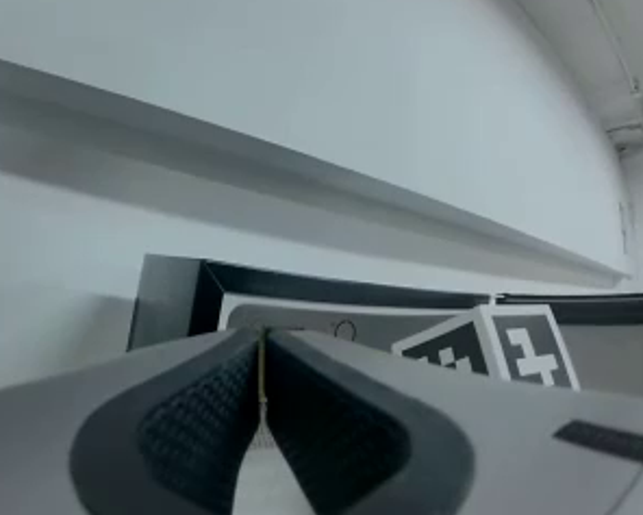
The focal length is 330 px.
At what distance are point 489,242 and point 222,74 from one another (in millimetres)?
1255

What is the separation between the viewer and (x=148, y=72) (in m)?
0.436

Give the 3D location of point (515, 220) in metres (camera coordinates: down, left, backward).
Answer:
(-0.113, -0.757, -1.233)

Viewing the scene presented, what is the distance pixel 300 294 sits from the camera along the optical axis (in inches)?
11.18

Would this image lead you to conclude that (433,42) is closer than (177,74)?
No

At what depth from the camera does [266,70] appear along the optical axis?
1.893 ft

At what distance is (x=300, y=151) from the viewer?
626 mm

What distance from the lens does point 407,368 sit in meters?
0.094

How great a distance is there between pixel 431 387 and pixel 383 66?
913mm

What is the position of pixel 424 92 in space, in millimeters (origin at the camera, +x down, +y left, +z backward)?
(-480, -330, -910)

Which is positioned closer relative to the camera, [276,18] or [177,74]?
[177,74]

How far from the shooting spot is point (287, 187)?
0.779 meters

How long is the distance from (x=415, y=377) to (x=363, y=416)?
0.019 metres

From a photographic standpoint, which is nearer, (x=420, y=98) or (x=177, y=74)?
(x=177, y=74)

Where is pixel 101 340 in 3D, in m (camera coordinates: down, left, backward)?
(0.175, 0.398, -0.537)

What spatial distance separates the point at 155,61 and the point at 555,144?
6.882 ft

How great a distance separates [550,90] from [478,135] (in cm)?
132.7

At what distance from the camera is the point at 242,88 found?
0.545m

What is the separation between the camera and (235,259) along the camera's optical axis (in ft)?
2.307

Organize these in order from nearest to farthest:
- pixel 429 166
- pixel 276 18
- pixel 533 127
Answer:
pixel 276 18
pixel 429 166
pixel 533 127

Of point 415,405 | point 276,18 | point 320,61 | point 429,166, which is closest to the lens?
point 415,405

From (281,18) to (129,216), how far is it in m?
0.550

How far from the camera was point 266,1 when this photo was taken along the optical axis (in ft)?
1.890
